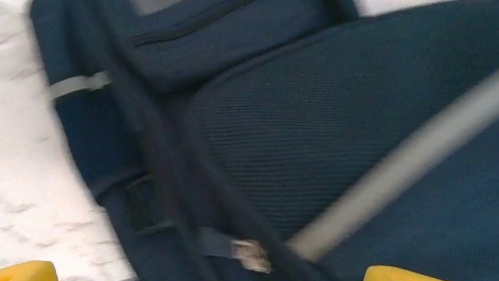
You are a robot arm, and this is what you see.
How far from the camera would you say the small buckle at pixel [251, 252] is? Round it.

Roughly 18 cm from the viewpoint.

